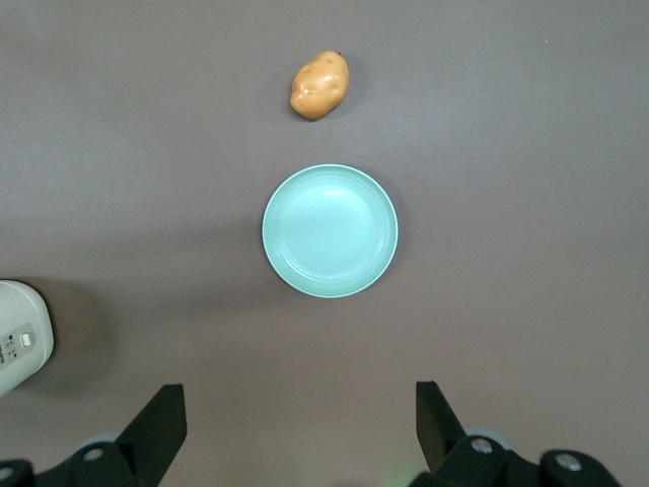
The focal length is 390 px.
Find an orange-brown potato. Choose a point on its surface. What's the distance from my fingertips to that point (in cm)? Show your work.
Where the fingertips would meet: pixel (304, 378), depth ≈ 15.5 cm
Orange-brown potato: pixel (321, 84), depth ≈ 50.5 cm
Forward = object depth - fingertip depth = 50.5 - 15.5 = 35.0 cm
Right of the fingertips ≈ 0.1 cm
Down from the fingertips ≈ -26.0 cm
Distance = √(forward² + right² + down²) = √(35.0² + 0.1² + (-26.0)²) = 43.6 cm
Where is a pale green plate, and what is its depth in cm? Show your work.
Pixel: (329, 230)
Edge pixels: (262, 231), (399, 231)
Span in the image = 399 - 262 = 137 px
Physical span ≈ 20.1 cm
Depth = focal length × physical span / span in the image = 390 × 20.1 / 137 = 57.2 cm
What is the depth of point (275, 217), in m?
0.577
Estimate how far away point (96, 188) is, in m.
0.587
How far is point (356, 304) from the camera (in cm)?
61.5
